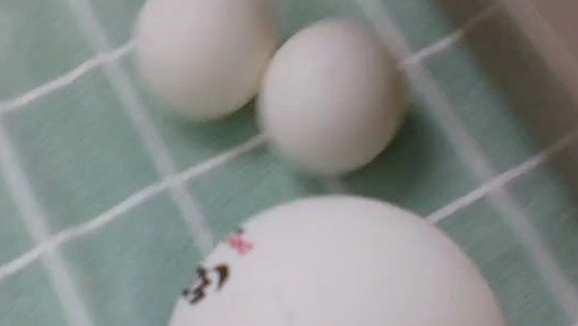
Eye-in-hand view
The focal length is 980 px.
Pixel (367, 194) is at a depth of 26.9 centimeters.
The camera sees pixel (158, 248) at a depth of 26.4 centimeters.
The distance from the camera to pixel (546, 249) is 26.0 centimeters.
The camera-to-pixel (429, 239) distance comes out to 11.5 centimeters.
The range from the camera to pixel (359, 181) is 27.1 centimeters.
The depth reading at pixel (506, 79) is 27.8 centimeters.
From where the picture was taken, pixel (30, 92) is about 28.7 centimeters away.
